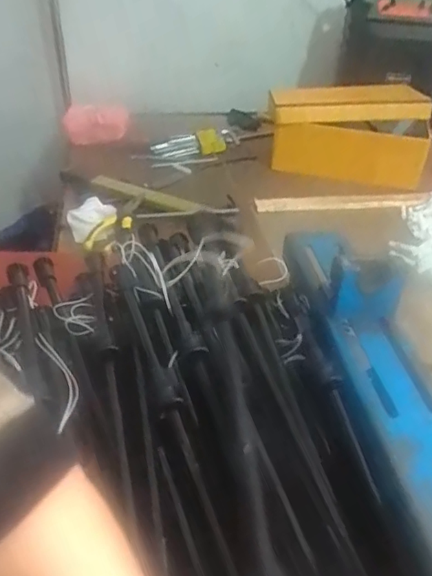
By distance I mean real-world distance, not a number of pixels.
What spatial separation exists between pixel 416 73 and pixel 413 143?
0.277 meters

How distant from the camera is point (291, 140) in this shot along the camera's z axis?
1064 millimetres

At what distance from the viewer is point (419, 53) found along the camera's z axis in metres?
1.174

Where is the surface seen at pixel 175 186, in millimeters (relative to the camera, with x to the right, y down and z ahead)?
(-76, -195, 1075)

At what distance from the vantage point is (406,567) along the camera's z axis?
1.169ft

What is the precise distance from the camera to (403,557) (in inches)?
14.28

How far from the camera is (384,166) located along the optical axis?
1.052 metres

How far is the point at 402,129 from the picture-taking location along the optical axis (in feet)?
3.353

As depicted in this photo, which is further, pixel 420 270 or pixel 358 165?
pixel 358 165

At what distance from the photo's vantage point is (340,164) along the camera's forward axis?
106.6 centimetres

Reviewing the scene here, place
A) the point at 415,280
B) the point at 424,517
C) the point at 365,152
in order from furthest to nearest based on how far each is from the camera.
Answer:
the point at 365,152 → the point at 415,280 → the point at 424,517

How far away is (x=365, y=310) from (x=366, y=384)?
3.44 inches

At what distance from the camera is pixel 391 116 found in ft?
3.323

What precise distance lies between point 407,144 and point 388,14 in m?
0.284

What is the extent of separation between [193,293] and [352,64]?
90.3 cm

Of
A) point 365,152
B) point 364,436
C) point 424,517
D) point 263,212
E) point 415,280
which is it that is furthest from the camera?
point 365,152

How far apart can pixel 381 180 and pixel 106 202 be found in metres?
0.531

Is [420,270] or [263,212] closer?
[420,270]

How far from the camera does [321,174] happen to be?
107.9 centimetres

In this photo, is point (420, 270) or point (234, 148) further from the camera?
point (234, 148)

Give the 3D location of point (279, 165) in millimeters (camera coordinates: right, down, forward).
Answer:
(127, -238, 1080)

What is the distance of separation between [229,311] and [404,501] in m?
0.235

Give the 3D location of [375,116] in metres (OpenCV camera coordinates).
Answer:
(0.300, -0.319, 1.020)
